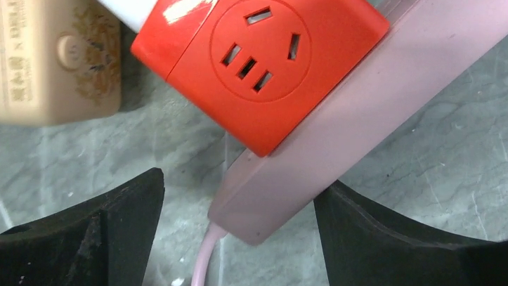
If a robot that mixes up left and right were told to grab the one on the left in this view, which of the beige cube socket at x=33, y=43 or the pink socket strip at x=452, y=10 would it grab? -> the pink socket strip
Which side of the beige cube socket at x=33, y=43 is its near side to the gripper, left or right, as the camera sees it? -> right
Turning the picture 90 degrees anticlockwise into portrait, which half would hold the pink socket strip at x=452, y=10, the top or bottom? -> top
